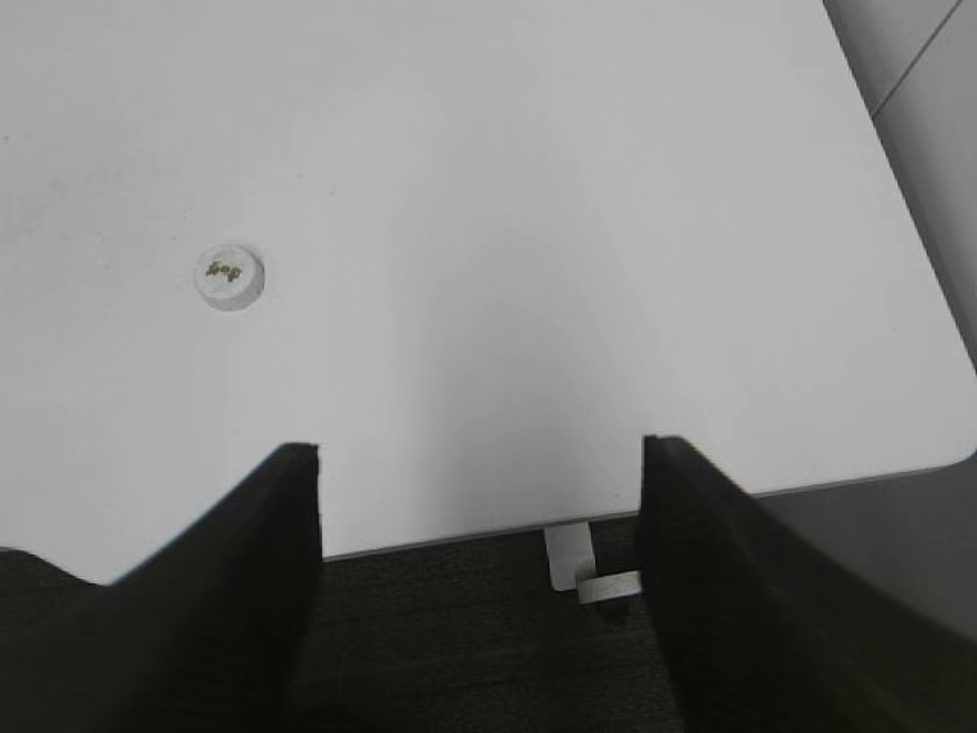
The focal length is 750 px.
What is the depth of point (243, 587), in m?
0.084
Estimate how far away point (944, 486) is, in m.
0.405
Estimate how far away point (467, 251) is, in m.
0.370
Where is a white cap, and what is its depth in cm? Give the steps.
Position in the image: (229, 275)
Edge pixels: (194, 278), (263, 278)
Size in pixels = 263 - 194 = 69 px
Actual size: about 3.1 cm
Distance from the camera = focal length * actual size / size in pixels = 750 * 3.1 / 69 = 33.7 cm
